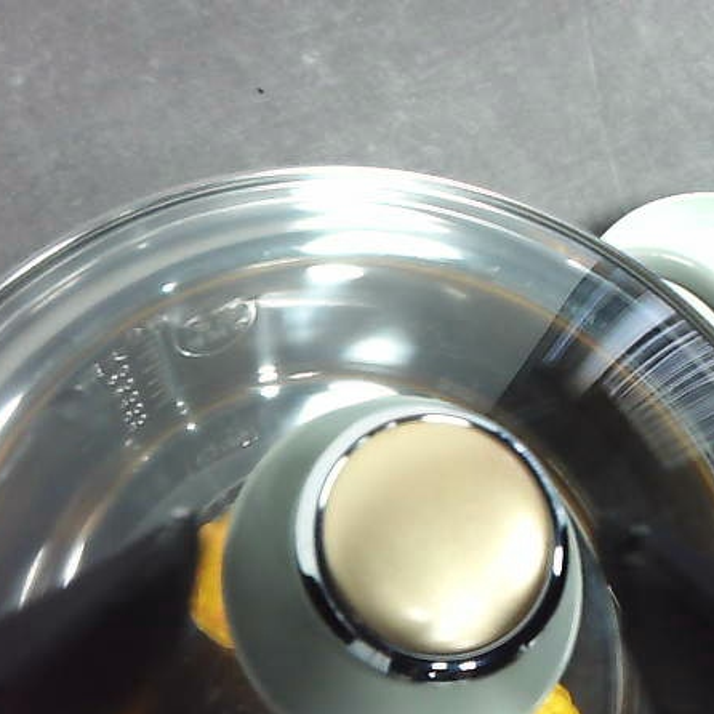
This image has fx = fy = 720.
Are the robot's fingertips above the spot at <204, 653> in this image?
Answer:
yes
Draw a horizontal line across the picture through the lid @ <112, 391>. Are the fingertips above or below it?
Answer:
below
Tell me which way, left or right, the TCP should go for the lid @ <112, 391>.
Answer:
left
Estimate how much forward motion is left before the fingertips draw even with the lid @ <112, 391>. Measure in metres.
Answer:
0.074 m
